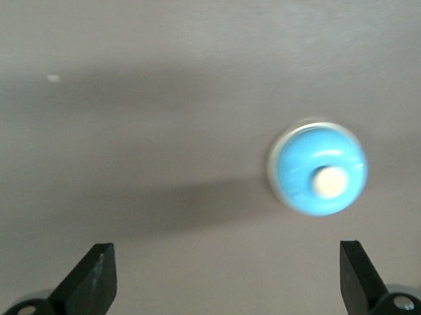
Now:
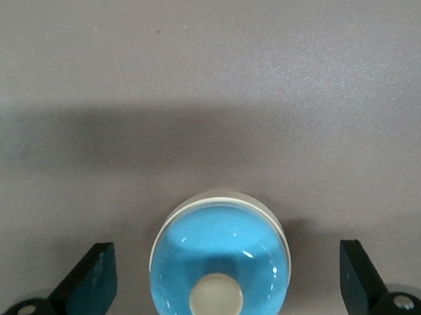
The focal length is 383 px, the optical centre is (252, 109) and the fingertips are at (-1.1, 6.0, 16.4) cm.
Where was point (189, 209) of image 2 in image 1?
[293, 134]
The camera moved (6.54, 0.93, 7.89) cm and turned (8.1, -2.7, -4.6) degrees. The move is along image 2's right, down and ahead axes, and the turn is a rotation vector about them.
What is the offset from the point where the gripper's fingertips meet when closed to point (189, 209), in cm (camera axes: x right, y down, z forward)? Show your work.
In image 1: (293, 134)
Lens distortion: small
Corrected for the turn = (293, 134) rotated by (-8.1, 2.7, 4.6) degrees = (308, 194)
Parallax in x = 308 - 189 = 119 px
Pixels from centre = 308 - 252 = 56 px
Depth = (focal length * move right - pixels from centre * move ahead) / parallax = (383 * 6.54 - 56 * 7.89) / 119 = (2504.82 - 441.84) / 119 = 2062.98 / 119 = 17.3 cm
Right of the camera = (x - centre x) * depth / focal length = (189 - 252) * 17.3 / 383 = -2.8 cm
Down from the camera = (y - centre y) * depth / focal length = (209 - 109) * 17.3 / 383 = 4.5 cm
From the fingertips = (right, down, depth) - fingertips = (-2.8, 4.5, 17.3) - (-1.1, 6.0, 16.4) = (-1.7, -1.5, 0.9) cm
Between the fingers? maybe
